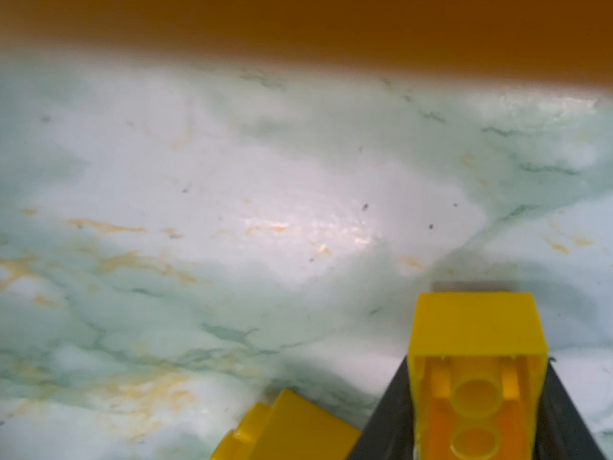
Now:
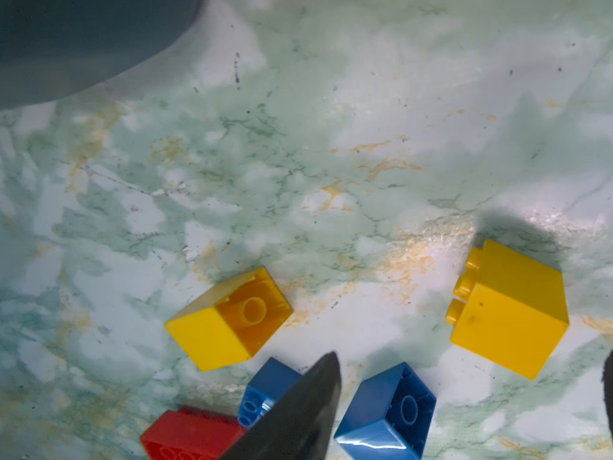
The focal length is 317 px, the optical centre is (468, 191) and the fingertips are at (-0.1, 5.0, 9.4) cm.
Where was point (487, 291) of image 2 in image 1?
out of view
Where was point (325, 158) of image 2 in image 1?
[7, 218]
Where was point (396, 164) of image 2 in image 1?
[153, 265]
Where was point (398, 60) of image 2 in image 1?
[185, 124]
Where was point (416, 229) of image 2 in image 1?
[174, 355]
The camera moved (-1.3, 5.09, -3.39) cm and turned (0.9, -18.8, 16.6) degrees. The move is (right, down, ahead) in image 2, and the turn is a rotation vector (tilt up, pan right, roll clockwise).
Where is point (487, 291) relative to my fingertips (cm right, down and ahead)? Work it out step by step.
Same point in image 1: out of view, so can't triangulate
Estimated depth ≈ 11.9 cm
Right of the camera ≈ 0.7 cm
Down from the camera ≈ 3.6 cm
Offset = (right, down, depth) - fingertips = (0.7, 3.6, 11.9) - (-0.1, 5.0, 9.4) = (0.8, -1.4, 2.5) cm
Would closing now pinch that exact spot? no
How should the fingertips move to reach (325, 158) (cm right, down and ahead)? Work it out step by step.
Same point in image 1: (7, 218)
Lens distortion: small
Without the rotation = (7, 218) rotated by (-0.9, 18.8, -16.6) degrees = (248, 296)
Shift in y = 296 - 158 = 138 px
Pixels from centre = 296 - 191 = 105 px
Depth = (focal length · move down - pixels from centre · move ahead) / shift = (317 · 5.09 - 105 · (-3.39)) / 138 = (1613.53 - (-355.95)) / 138 = 1969.48 / 138 = 14.3 cm
Right of the camera = (x - centre x) · depth / focal length = (325 - 468) · 14.3 / 317 = -6.5 cm
Down from the camera = (y - centre y) · depth / focal length = (158 - 191) · 14.3 / 317 = -1.5 cm
Offset = (right, down, depth) - fingertips = (-6.5, -1.5, 14.3) - (-0.1, 5.0, 9.4) = (-6.4, -6.5, 4.9) cm
Would closing now pinch that exact spot? no
